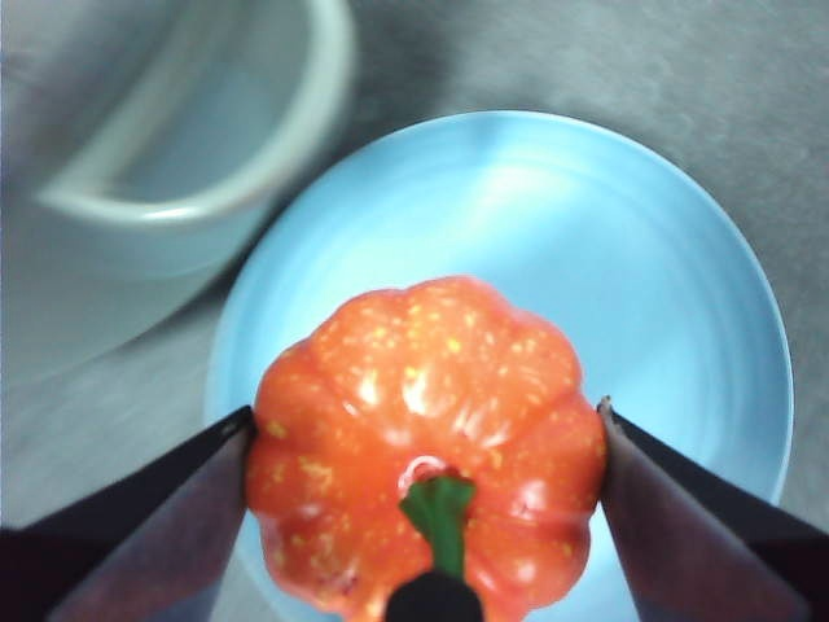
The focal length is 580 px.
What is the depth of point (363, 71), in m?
0.243
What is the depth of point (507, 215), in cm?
23.6
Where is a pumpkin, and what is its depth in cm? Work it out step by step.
Pixel: (426, 442)
Endpoints: (254, 449), (604, 449)
Size in the image = 604 - 254 = 350 px
Actual size ~ 6.8 cm
Distance from the camera = focal length * actual size / size in the image = 580 * 6.8 / 350 = 11.3 cm
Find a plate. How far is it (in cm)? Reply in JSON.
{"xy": [622, 233], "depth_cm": 23.3}
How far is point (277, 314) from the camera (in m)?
0.225
